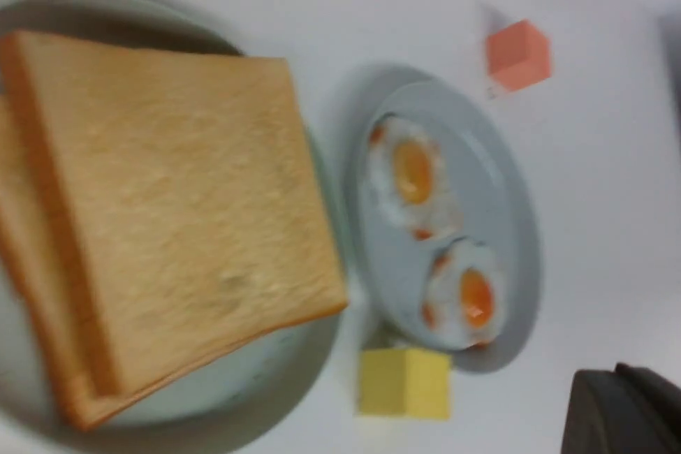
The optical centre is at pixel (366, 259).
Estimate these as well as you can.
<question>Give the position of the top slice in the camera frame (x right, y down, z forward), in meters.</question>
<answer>[-0.071, -0.045, 0.221]</answer>
